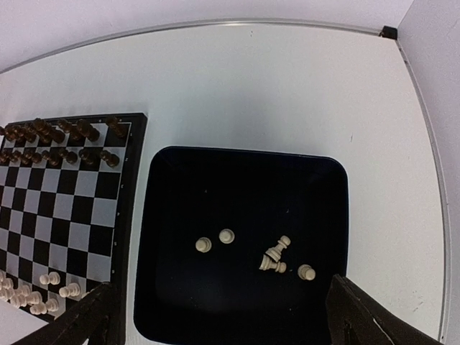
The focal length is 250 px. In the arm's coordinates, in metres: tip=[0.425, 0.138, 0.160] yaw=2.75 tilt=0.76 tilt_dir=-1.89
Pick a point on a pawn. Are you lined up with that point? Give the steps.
Pawn: at (274, 251)
Spot straight below the gripper: (235, 267)
Gap right in the image ≈ 0.041 m
Gap up in the image ≈ 0.015 m
Image right, in the arm's axes = (cos(yaw), sin(yaw)) = (cos(2.75), sin(2.75)) = (-0.924, 0.382)
Image up, in the arm's axes = (-sin(yaw), cos(yaw)) = (-0.382, -0.924)
Move = gap right × image right + gap up × image up = 0.041 × (-0.924, 0.382) + 0.015 × (-0.382, -0.924) = (-0.044, 0.002) m
Target = tip + move = (0.425, 0.138) + (-0.044, 0.002) = (0.381, 0.140) m
Length of the move = √((-0.044)² + 0.002²) = 0.044 m
Lined up (within 0.02 m)? 0.044 ≥ 0.02, so no
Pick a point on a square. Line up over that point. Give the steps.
Square: at (104, 208)
Spot straight below the gripper: (235, 267)
Gap right in the image ≈ -0.145 m
Gap up in the image ≈ 0.061 m
Image right, in the arm's axes = (cos(yaw), sin(yaw)) = (cos(2.75), sin(2.75)) = (-0.924, 0.382)
Image up, in the arm's axes = (-sin(yaw), cos(yaw)) = (-0.382, -0.924)
Move = gap right × image right + gap up × image up = -0.145 × (-0.924, 0.382) + 0.061 × (-0.382, -0.924) = (0.111, -0.112) m
Target = tip + move = (0.425, 0.138) + (0.111, -0.112) = (0.536, 0.026) m
Length of the move = √(0.111² + (-0.112)²) = 0.158 m
Lined up before the move (within 0.02 m)? 0.158 ≥ 0.02, so no
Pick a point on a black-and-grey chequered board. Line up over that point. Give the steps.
Black-and-grey chequered board: at (60, 211)
Spot straight below the gripper: (235, 267)
Gap right in the image ≈ -0.215 m
Gap up in the image ≈ 0.056 m
Image right, in the arm's axes = (cos(yaw), sin(yaw)) = (cos(2.75), sin(2.75)) = (-0.924, 0.382)
Image up, in the arm's axes = (-sin(yaw), cos(yaw)) = (-0.382, -0.924)
Move = gap right × image right + gap up × image up = -0.215 × (-0.924, 0.382) + 0.056 × (-0.382, -0.924) = (0.177, -0.134) m
Target = tip + move = (0.425, 0.138) + (0.177, -0.134) = (0.602, 0.004) m
Length of the move = √(0.177² + (-0.134)²) = 0.222 m
Lined up before the move (within 0.02 m)? 0.222 ≥ 0.02, so no
